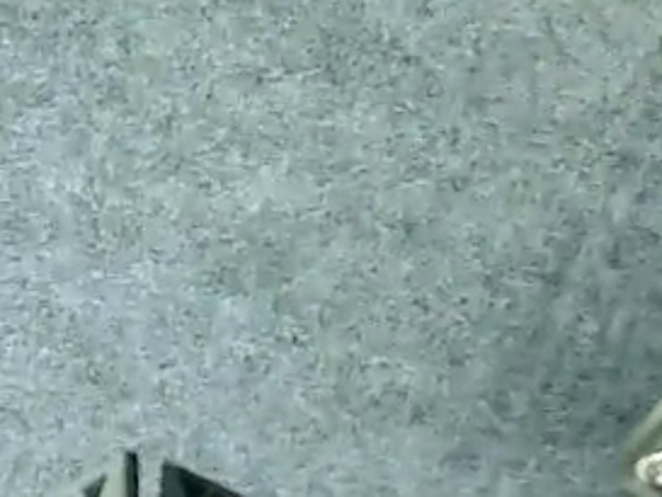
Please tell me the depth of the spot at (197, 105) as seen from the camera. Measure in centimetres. Close to 24.7cm.
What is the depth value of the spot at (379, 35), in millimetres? Looks like 247mm.
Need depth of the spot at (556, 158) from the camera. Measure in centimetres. Depth: 24.1cm.
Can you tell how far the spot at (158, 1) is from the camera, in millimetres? That's 252mm.
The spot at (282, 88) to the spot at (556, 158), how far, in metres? ~0.061m
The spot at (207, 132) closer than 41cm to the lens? Yes
